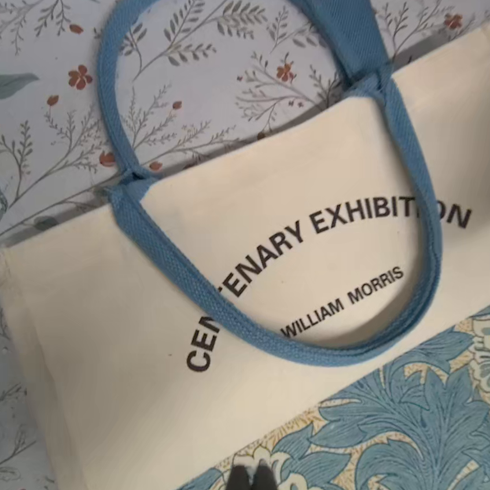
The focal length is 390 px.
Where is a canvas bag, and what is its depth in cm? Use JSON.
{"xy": [154, 392], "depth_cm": 22.9}
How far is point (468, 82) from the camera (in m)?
0.277
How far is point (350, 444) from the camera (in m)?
0.229
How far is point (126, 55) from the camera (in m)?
0.275
